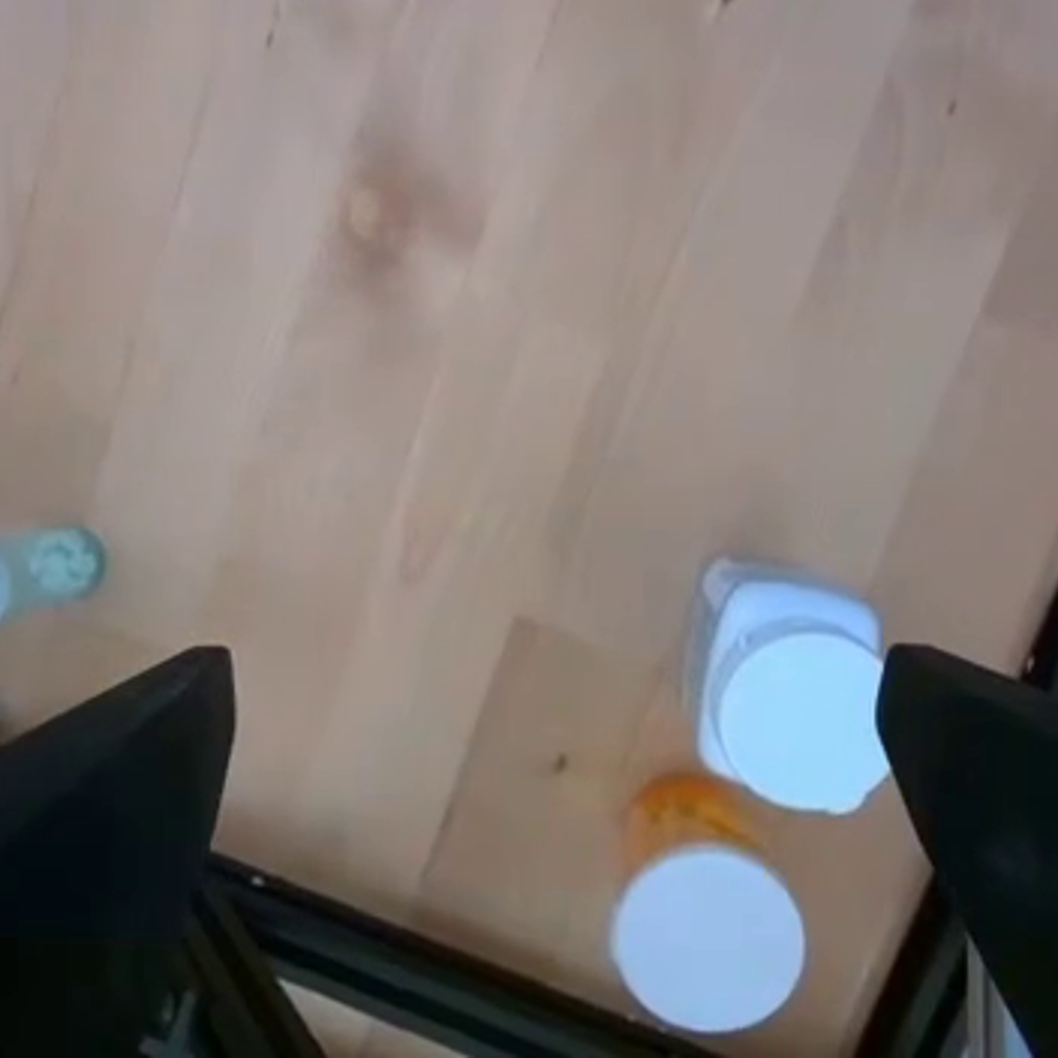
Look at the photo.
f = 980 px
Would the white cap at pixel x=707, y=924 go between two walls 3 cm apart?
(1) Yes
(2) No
(2)
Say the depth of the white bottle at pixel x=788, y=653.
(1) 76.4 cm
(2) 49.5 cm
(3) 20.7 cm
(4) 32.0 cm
(3)
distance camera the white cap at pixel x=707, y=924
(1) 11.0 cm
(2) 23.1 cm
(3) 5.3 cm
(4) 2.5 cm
(2)
